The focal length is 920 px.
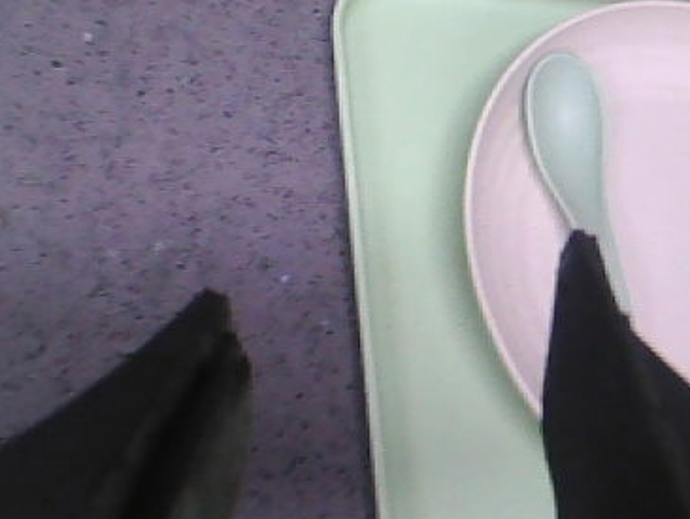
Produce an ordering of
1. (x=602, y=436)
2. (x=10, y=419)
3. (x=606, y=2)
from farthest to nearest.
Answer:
(x=606, y=2) → (x=10, y=419) → (x=602, y=436)

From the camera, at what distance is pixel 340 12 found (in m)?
0.363

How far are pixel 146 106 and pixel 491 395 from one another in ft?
0.547

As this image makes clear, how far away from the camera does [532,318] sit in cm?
35.4

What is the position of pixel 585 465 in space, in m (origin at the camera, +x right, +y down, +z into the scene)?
(0.028, 0.024, 0.109)

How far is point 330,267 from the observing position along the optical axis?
0.348 meters

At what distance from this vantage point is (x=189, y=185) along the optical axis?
0.345 meters

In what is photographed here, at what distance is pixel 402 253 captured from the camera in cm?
35.2

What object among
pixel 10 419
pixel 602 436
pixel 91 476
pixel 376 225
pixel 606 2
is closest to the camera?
pixel 91 476

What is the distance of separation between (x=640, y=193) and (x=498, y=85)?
7.9cm

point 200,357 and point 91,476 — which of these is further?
point 200,357

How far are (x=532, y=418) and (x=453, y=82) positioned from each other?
0.138 meters

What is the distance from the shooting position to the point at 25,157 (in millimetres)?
334

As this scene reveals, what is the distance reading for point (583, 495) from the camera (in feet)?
0.357

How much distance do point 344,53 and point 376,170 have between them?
50mm

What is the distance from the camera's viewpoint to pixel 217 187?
1.137 ft

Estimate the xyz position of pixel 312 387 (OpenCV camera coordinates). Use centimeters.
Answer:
(-1.1, 4.4, 33.3)

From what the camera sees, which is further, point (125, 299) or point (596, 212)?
point (596, 212)

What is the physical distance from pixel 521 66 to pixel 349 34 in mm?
72

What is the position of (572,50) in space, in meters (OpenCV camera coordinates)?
(0.099, -0.091, 0.391)

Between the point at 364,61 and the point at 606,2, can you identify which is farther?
the point at 606,2

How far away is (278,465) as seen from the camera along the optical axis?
1.060 ft

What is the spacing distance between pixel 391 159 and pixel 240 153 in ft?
0.193
